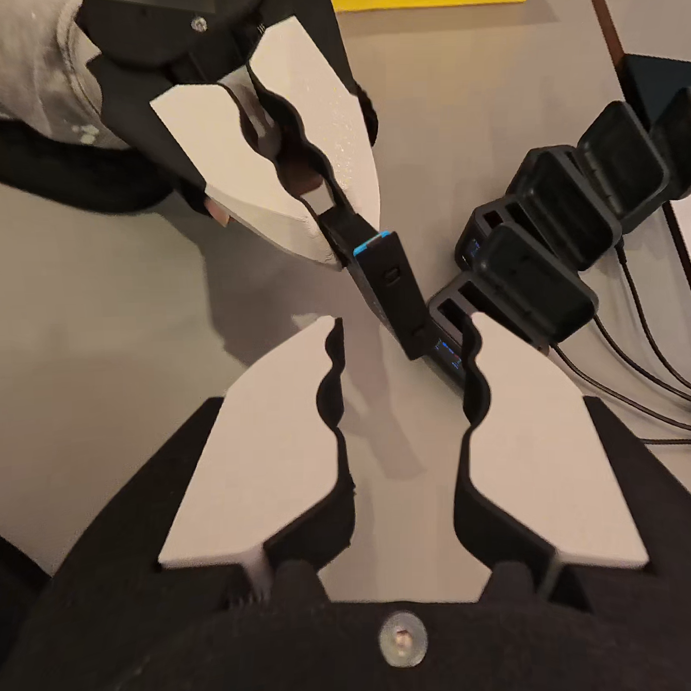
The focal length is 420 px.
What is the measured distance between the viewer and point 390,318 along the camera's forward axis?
141 mm

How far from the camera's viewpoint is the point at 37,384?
0.908ft

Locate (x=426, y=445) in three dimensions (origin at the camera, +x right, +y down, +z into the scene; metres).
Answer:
(0.056, 0.067, 0.268)

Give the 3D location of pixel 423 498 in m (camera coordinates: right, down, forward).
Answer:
(0.052, 0.098, 0.256)

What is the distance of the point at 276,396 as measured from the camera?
96mm

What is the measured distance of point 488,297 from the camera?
0.254 meters

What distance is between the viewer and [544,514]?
63mm

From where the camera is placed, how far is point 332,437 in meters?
0.084

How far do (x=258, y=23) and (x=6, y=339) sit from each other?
0.780 ft

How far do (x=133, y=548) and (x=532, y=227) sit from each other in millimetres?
289

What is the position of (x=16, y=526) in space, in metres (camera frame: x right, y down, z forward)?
(-0.171, 0.097, 0.249)

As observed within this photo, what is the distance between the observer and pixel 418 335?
0.495 feet

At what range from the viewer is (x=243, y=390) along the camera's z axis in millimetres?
99

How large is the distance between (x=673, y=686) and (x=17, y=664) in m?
0.077

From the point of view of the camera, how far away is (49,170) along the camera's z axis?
310mm

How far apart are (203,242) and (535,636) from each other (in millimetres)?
315
